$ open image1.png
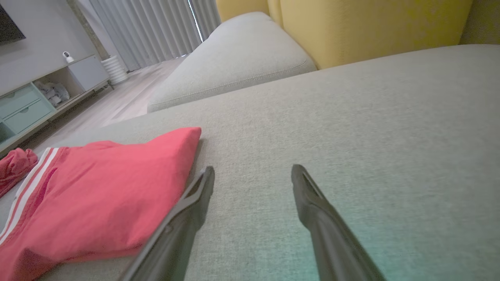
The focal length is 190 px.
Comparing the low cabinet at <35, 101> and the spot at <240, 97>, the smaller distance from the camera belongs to the spot at <240, 97>.
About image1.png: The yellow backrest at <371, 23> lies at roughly 400 mm from the camera.
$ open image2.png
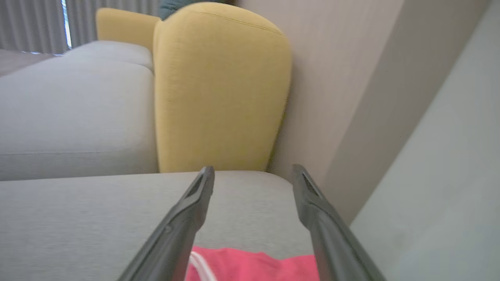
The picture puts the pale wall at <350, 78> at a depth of 350 mm.
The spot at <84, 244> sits 208 mm from the camera.
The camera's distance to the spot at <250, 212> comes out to 316 mm.
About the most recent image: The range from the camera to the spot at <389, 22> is 286 mm.
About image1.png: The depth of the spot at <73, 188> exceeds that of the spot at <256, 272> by 57 mm.
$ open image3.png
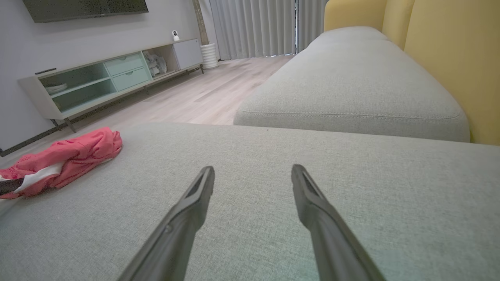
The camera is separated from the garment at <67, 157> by 280 mm.
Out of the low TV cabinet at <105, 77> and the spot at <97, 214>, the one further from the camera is the low TV cabinet at <105, 77>.
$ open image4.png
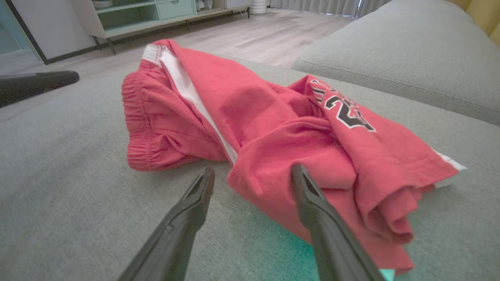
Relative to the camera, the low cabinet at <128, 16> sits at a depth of 1717 mm.
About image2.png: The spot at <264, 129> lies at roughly 490 mm from the camera.
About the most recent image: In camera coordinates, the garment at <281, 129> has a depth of 119 mm.
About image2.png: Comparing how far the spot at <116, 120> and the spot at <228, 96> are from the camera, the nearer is the spot at <228, 96>.
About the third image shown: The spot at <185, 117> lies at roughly 1521 mm from the camera.
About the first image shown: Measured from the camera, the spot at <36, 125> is 1747 mm away.
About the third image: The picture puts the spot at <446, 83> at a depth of 523 mm.
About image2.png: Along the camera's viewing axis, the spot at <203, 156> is 467 mm out.
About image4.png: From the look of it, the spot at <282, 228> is 129 mm from the camera.
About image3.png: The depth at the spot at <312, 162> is 229 mm.
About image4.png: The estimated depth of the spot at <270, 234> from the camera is 127 mm.
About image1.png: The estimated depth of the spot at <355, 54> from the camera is 445 mm.
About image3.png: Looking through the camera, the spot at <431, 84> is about 458 mm away.
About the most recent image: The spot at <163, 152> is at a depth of 150 mm.
